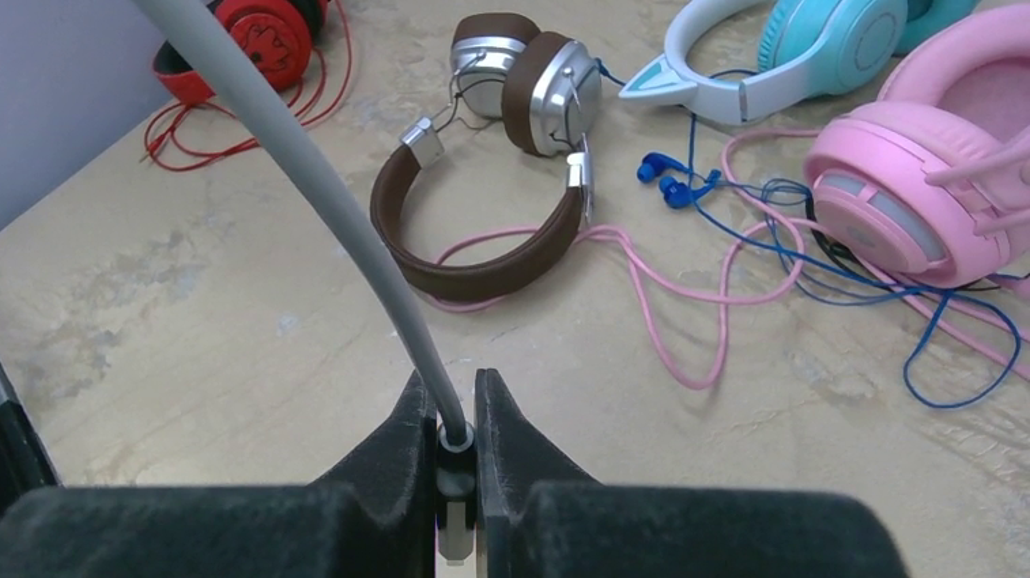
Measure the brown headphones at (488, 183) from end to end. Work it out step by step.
Real size: about 19.5 cm
Opposite edges: (430, 294), (567, 37)
Size in the image = sqrt((567 - 430)^2 + (294 - 37)^2) = 291 px
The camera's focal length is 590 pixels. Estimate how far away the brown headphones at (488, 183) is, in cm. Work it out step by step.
Distance = focal length * real size / size in the image = 590 * 19.5 / 291 = 39.5 cm
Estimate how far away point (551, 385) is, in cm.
34.8
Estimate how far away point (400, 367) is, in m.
0.379
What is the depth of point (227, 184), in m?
0.514
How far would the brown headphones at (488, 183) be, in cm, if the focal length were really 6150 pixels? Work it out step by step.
Distance = focal length * real size / size in the image = 6150 * 19.5 / 291 = 412.1 cm
